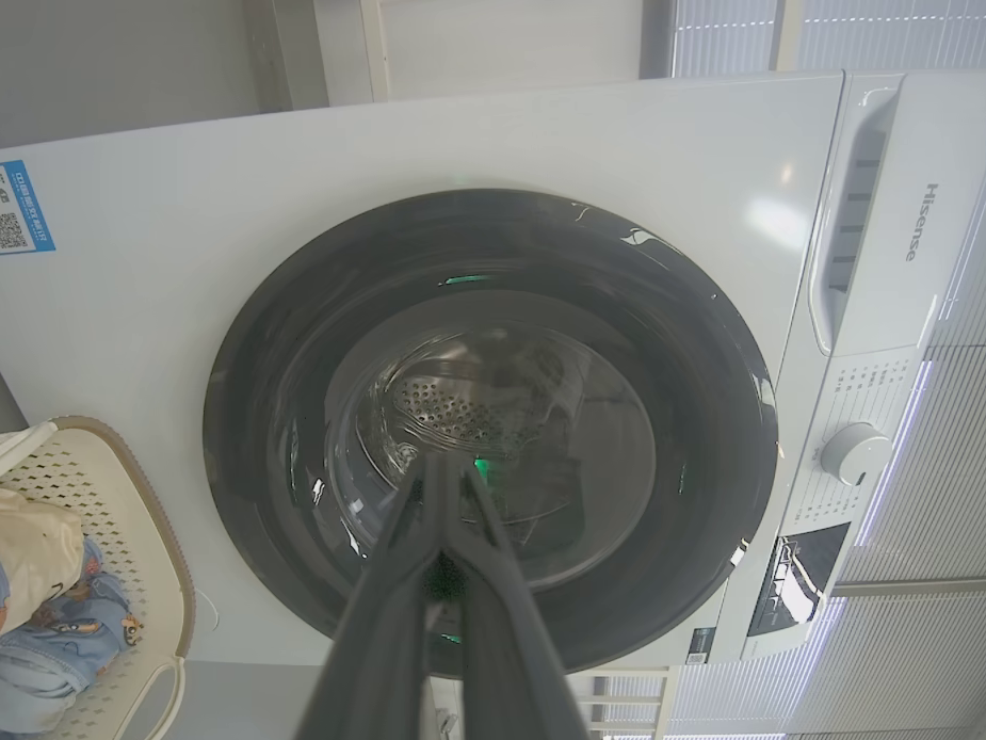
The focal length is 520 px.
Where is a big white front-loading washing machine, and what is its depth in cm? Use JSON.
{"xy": [596, 284], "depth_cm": 37.7}
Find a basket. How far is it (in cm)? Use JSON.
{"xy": [65, 462], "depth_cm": 46.2}
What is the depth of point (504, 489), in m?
0.538
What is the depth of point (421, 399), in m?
0.498
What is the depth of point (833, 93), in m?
0.327
